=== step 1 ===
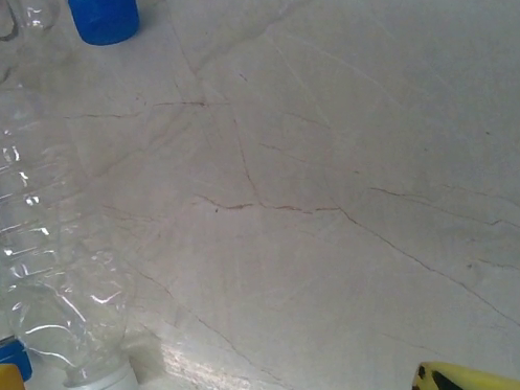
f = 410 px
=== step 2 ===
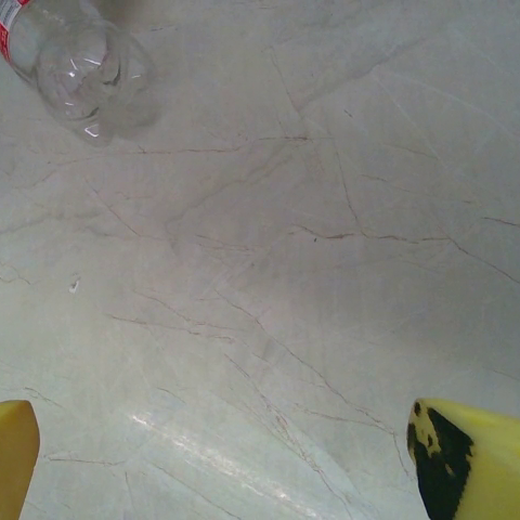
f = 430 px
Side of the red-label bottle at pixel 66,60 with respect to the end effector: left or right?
Left.
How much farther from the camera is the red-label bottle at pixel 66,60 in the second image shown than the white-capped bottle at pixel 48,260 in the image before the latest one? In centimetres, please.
2.9 centimeters.
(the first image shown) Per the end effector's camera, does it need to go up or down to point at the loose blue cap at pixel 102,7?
Up.
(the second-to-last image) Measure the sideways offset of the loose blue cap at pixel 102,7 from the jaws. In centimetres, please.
5.0 centimeters to the left.
